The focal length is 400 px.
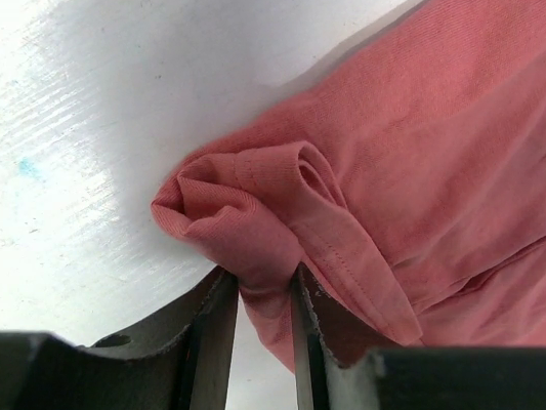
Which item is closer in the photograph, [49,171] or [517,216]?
[49,171]

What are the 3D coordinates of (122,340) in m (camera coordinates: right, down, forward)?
(-0.027, 0.025, 0.072)

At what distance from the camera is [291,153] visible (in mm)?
123

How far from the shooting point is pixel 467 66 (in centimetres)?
13.0

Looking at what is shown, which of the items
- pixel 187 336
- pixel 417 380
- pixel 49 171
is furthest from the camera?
pixel 49 171

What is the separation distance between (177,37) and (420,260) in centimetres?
12.9

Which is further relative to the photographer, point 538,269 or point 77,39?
point 538,269

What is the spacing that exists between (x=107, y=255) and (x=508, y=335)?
0.209m

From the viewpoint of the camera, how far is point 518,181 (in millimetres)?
167

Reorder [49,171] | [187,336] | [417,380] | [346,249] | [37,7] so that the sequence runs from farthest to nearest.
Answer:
[346,249] > [49,171] > [37,7] > [187,336] > [417,380]

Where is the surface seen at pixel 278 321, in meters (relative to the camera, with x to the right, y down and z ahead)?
(0.002, 0.046, 0.157)

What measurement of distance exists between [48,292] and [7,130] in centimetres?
6.0

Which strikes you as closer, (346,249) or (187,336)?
(187,336)

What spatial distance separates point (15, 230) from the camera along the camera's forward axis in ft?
0.417

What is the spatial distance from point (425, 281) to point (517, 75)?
0.091 meters

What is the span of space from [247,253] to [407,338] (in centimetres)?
10.5

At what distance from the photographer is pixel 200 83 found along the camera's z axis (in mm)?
120

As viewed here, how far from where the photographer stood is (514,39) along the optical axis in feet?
0.419

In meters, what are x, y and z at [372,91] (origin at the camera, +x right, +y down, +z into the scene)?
(0.031, -0.035, 0.126)

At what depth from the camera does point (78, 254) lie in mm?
138

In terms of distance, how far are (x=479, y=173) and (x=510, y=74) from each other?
0.123 feet

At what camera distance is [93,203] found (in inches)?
5.11

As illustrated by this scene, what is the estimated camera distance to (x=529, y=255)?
19.0cm
